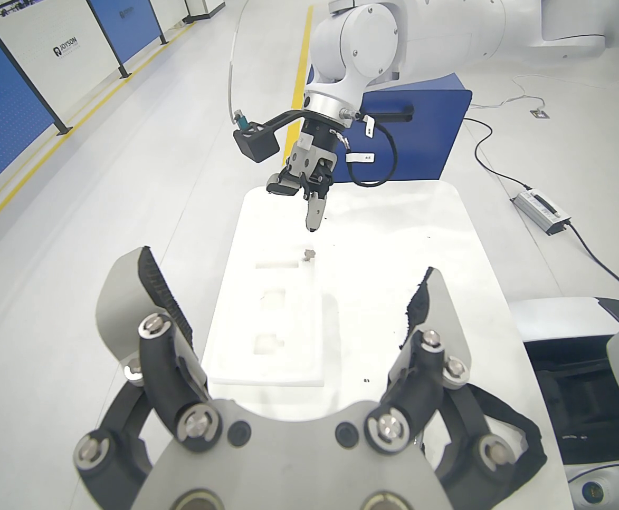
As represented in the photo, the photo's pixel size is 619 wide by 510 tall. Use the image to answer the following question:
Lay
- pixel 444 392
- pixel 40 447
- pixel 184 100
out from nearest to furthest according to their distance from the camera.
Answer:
pixel 444 392
pixel 40 447
pixel 184 100

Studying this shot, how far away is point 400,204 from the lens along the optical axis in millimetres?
685

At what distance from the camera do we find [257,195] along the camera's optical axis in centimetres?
73.9

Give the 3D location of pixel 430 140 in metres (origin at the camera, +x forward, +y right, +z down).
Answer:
(0.696, 0.330, -0.313)

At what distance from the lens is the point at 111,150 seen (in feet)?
6.896

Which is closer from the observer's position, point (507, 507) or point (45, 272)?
point (507, 507)

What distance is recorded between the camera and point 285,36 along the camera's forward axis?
3.451 m

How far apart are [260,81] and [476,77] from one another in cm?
216.8

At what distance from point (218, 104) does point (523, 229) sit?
8.734ft

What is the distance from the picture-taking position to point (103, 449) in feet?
0.191

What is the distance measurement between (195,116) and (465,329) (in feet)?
8.919

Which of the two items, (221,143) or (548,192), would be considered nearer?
(548,192)

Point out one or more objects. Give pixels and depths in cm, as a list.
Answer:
- power adapter (543, 212): 133.3 cm
- key (308, 253): 56.4 cm
- blue cabinet (420, 131): 67.8 cm

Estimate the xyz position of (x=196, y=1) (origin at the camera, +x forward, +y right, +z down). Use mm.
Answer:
(4321, -2100, -4774)

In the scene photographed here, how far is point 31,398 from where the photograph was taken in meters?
0.955

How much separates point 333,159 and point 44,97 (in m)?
3.605

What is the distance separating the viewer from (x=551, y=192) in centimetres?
150.8

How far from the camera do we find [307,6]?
440.9 cm
